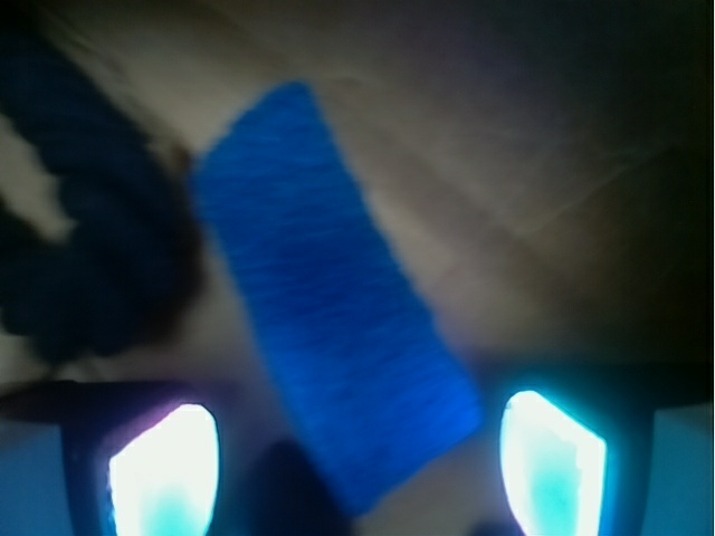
### What is the depth value of the point at (135, 189)? Tell me briefly.
Depth: 8.8 cm.

### What is the depth value of the blue sponge at (330, 297)? Tell me briefly.
Depth: 9.0 cm.

### What is the depth value of the point at (150, 122)? Tell me briefly.
Depth: 8.7 cm.

### What is the depth value of the point at (334, 323)? Tell me briefly.
Depth: 9.0 cm.

### What is the depth value of the point at (640, 259)? Tell me briefly.
Depth: 8.6 cm.

